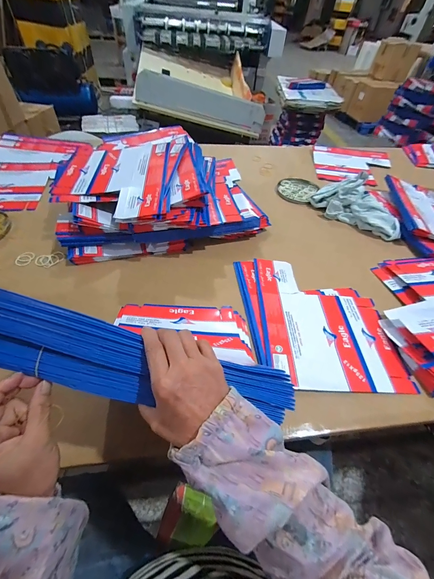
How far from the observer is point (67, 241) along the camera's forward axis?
2.026 ft

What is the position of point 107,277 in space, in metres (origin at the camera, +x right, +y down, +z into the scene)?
(-0.266, -0.029, 0.613)

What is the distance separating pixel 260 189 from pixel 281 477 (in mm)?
880

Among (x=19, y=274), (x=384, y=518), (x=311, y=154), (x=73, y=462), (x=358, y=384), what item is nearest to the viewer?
(x=73, y=462)

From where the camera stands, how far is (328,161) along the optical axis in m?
1.095

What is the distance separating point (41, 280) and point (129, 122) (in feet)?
7.728

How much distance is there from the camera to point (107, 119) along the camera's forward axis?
2244 millimetres

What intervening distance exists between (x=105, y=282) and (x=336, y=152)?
1151mm

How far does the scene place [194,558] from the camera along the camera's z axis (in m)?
0.352

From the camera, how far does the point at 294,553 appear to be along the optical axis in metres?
0.222

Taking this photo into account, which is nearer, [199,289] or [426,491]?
[199,289]

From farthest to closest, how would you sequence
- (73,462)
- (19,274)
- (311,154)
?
(311,154) > (19,274) > (73,462)

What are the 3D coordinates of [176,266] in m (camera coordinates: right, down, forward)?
(-0.106, -0.061, 0.663)

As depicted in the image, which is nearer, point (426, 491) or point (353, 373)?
point (353, 373)

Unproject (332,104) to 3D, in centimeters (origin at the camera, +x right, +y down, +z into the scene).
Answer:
(88.6, -141.9, 193.9)

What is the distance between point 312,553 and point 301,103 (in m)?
2.389

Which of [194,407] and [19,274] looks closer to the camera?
[194,407]

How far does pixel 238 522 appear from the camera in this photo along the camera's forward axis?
0.683ft

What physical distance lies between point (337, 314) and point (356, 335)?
5.9 centimetres

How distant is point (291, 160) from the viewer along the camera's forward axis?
43.25 inches

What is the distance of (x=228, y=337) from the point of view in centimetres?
50.2

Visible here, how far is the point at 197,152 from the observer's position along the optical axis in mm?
774

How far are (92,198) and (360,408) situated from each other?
0.811 metres
